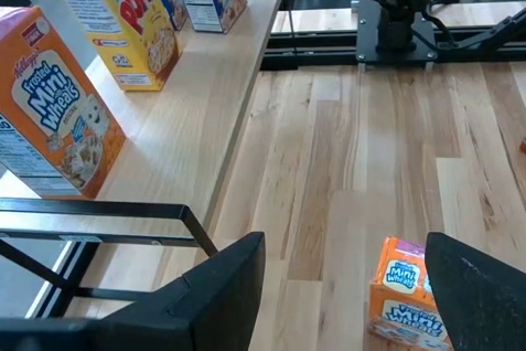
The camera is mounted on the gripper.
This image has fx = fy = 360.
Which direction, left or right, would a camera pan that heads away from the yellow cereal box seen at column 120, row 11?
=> right
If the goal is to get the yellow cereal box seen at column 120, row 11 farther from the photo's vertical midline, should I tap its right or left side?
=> right
